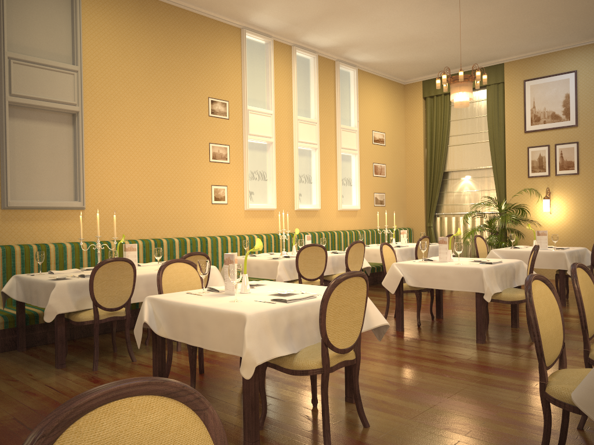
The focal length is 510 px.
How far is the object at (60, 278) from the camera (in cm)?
459.8
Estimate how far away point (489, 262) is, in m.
5.416
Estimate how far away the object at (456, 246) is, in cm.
573.8
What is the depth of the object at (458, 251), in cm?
537.3
